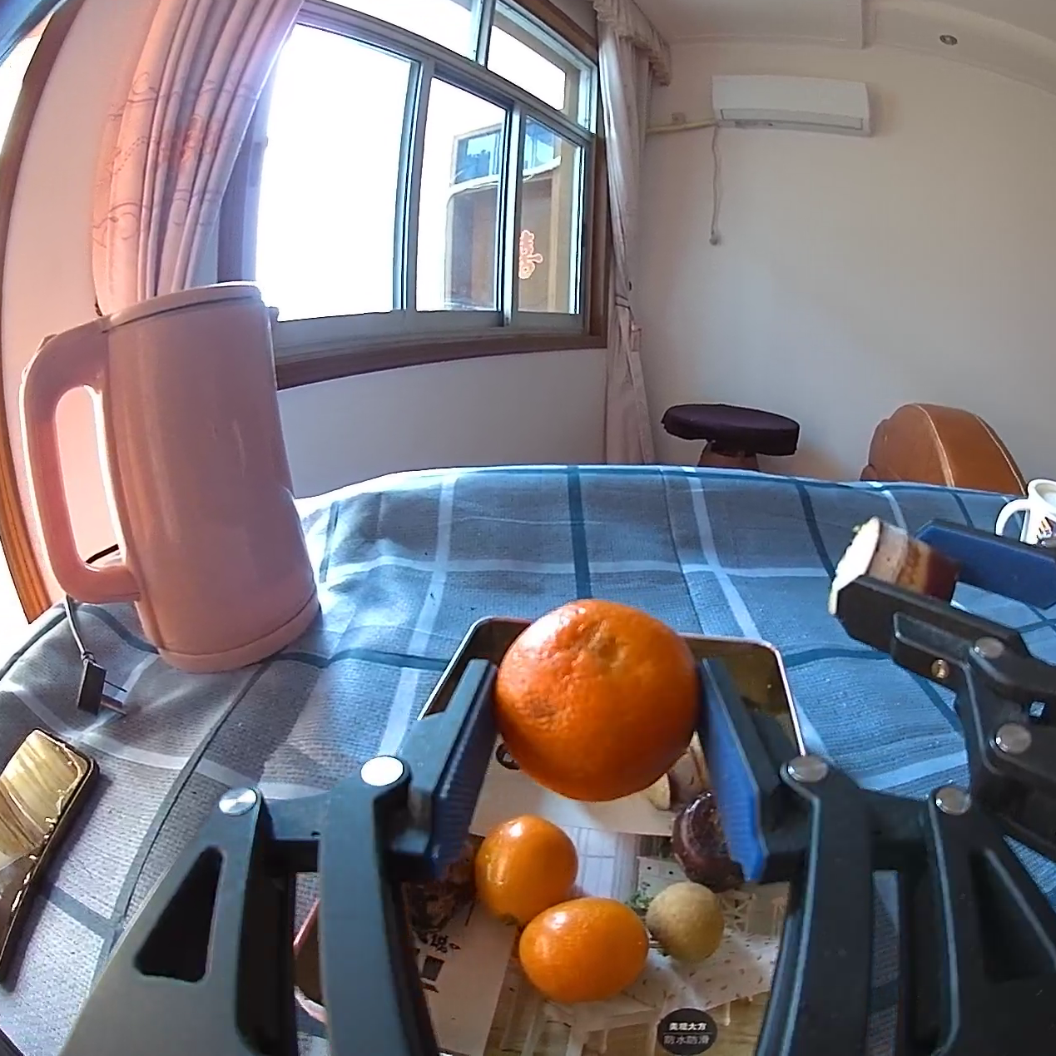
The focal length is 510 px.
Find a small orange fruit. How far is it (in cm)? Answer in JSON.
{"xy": [598, 686], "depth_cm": 9.8}
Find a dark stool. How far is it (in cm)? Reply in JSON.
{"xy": [736, 433], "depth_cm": 196.3}
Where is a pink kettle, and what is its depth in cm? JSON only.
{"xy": [215, 569], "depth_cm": 24.1}
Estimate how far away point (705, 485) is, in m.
0.429
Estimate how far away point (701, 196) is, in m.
2.088
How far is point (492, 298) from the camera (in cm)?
168.0
